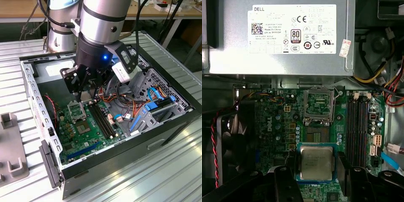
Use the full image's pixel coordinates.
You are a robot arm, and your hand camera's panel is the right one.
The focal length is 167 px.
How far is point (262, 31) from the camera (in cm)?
14.6
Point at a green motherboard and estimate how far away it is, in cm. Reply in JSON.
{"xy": [277, 126], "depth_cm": 28.7}
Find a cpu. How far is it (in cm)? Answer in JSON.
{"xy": [315, 162], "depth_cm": 15.6}
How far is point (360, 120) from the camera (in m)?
0.287
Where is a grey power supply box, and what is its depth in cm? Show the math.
Pixel: (281, 38)
Opposite edges: (219, 35), (354, 38)
Span in the image = √((354 − 219)² + (38 − 35)²) = 135 px
Actual span ≈ 11.9 cm
Distance from the camera = focal length × actual span / span in the image = 167 × 11.9 / 135 = 14.7 cm
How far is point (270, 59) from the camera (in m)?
0.147
